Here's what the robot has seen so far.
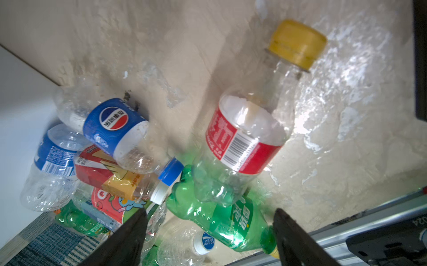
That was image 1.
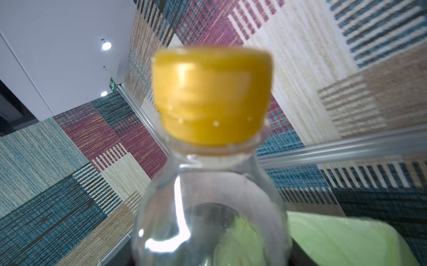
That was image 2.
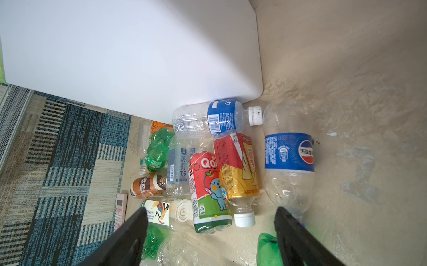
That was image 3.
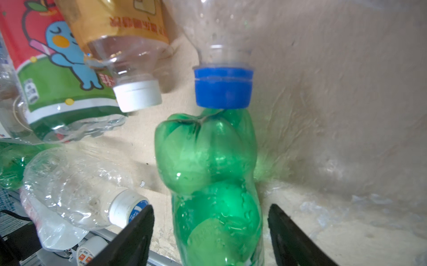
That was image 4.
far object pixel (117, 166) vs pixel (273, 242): pixel (117, 166)
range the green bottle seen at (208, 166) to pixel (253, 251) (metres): 0.054
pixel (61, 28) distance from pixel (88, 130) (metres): 0.068
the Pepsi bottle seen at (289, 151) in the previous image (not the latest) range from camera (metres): 0.177
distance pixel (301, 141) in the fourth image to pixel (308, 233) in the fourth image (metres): 0.072
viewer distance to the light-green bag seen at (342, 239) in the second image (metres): 0.279
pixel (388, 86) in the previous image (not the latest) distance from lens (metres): 0.173
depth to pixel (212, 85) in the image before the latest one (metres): 0.237
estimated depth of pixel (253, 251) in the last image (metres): 0.083
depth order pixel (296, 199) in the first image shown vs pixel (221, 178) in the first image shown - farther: pixel (296, 199) in the first image shown
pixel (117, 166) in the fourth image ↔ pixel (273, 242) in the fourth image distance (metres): 0.195
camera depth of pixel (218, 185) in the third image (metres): 0.259
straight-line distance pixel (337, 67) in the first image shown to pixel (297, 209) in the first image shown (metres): 0.166
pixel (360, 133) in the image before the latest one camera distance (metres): 0.180
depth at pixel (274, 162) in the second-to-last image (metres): 0.187
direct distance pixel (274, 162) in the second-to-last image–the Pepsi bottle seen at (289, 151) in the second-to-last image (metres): 0.021
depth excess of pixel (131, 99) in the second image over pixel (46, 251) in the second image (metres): 0.275
